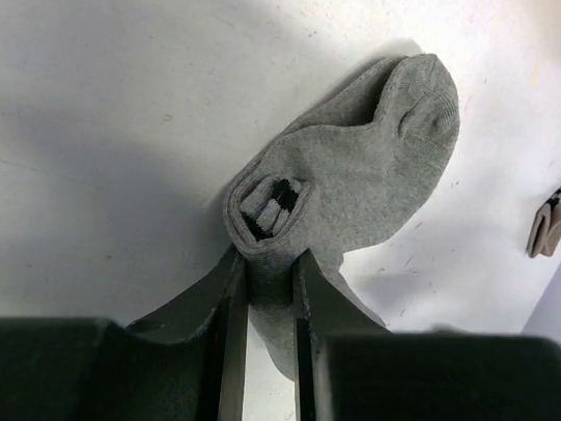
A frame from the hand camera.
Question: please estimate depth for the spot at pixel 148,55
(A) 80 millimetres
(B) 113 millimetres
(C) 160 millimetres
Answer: (B)

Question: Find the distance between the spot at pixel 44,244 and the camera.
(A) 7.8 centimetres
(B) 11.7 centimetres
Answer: (B)

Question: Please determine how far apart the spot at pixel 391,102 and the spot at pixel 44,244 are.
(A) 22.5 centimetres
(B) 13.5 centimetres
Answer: (B)

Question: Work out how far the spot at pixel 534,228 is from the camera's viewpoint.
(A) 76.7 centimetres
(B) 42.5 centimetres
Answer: (B)

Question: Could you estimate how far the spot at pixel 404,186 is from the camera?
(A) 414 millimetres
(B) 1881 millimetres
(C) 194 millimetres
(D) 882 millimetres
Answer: (C)

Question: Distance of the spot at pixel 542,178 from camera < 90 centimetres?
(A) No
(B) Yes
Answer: (B)

